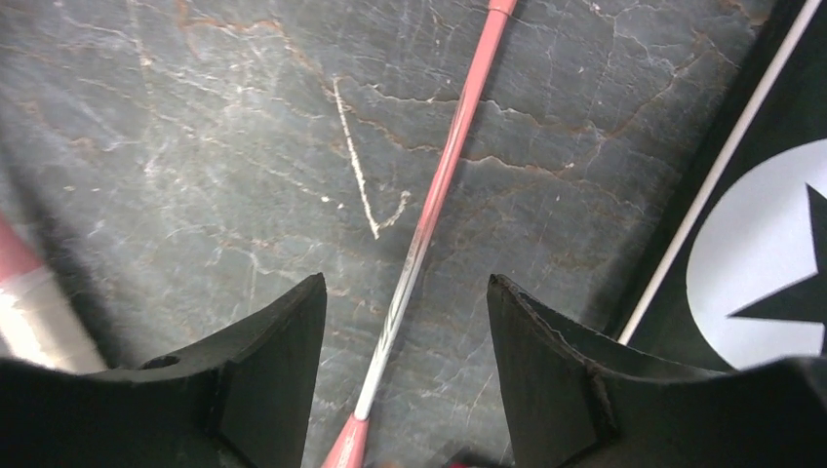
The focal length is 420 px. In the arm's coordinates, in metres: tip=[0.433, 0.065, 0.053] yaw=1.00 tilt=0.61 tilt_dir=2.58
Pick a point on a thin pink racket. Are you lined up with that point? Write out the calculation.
Thin pink racket: pixel (492, 31)
Where the gripper would land if it went straight down: (408, 248)
Gap right in the image ≈ 0.031 m
Gap up in the image ≈ 0.087 m
Image right, in the arm's axes = (cos(yaw), sin(yaw)) = (cos(1.00), sin(1.00)) = (0.540, 0.841)
Image up, in the arm's axes = (-sin(yaw), cos(yaw)) = (-0.841, 0.540)
Move = gap right × image right + gap up × image up = 0.031 × (0.540, 0.841) + 0.087 × (-0.841, 0.540) = (-0.056, 0.073) m
New position = tip + move = (0.433, 0.065) + (-0.056, 0.073) = (0.377, 0.138) m
Length of the move = √((-0.056)² + 0.073²) = 0.092 m
Lined up (within 0.02 m)? 0.092 ≥ 0.02, so no
